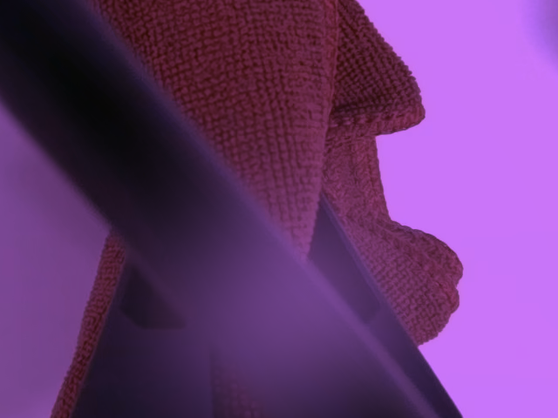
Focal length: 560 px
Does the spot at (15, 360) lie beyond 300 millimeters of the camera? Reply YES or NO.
NO

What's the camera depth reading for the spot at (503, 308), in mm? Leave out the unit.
195

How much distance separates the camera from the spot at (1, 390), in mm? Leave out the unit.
159

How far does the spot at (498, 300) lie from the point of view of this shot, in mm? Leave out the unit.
195

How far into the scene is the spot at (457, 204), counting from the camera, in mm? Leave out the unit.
195

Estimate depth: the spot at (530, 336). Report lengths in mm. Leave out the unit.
197

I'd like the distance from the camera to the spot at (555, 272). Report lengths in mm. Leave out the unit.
200

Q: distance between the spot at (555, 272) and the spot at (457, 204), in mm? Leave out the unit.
39

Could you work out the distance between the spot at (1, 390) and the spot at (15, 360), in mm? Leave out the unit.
10

